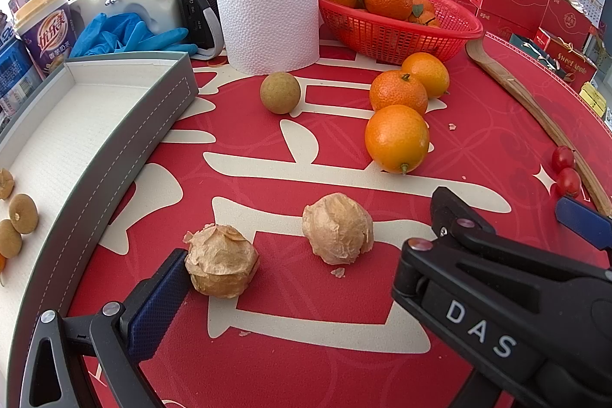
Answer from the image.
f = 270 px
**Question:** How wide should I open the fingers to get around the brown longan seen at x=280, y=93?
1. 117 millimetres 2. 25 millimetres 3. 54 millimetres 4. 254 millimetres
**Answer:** 2

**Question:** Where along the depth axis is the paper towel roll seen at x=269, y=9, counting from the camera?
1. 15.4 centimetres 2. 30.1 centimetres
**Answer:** 1

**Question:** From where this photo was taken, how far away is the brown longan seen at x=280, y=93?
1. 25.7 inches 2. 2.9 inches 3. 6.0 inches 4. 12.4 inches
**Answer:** 3

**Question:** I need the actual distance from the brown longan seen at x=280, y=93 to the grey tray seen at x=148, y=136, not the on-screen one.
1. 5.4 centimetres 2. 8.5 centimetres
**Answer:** 2

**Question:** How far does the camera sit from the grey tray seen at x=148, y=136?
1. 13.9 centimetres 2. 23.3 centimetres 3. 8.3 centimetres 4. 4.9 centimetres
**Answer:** 1

